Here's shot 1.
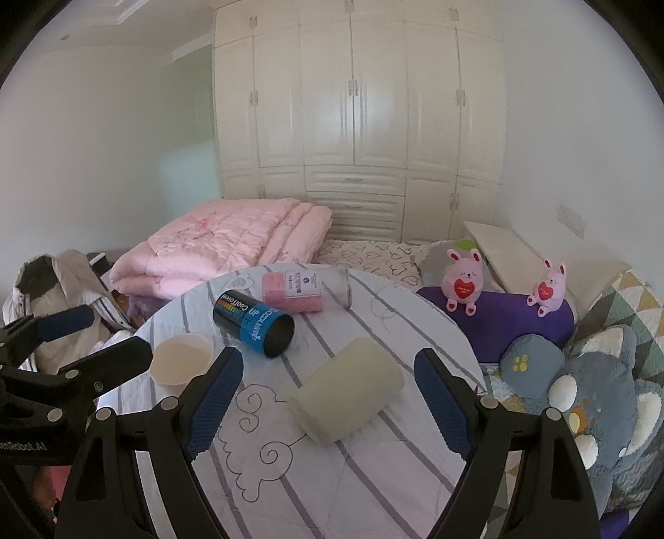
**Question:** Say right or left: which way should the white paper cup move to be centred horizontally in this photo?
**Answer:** right

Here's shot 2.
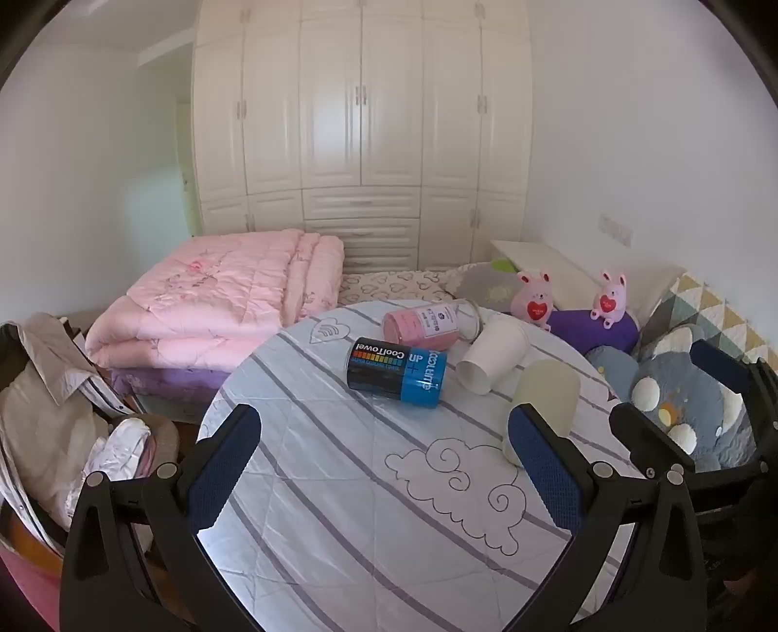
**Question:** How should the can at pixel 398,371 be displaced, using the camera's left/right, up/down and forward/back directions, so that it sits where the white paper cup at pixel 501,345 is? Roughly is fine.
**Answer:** right by 13 cm, up by 2 cm, forward by 3 cm

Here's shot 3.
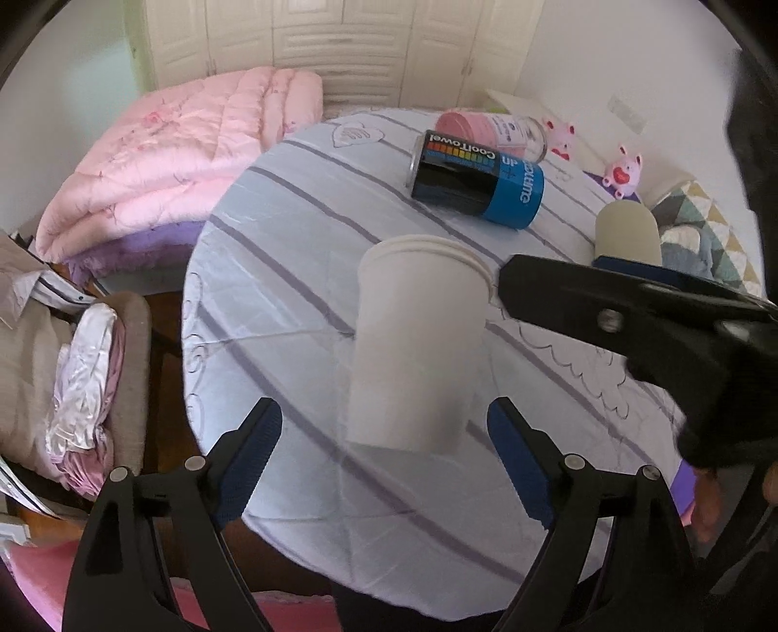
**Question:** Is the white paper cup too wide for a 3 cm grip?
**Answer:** yes

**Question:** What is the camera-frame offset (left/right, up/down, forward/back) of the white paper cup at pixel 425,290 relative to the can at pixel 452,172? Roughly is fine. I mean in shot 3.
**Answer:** left by 4 cm, down by 10 cm, back by 8 cm

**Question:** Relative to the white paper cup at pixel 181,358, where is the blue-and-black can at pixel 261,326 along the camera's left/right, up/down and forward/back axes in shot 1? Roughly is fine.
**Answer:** right by 6 cm, up by 2 cm, forward by 9 cm

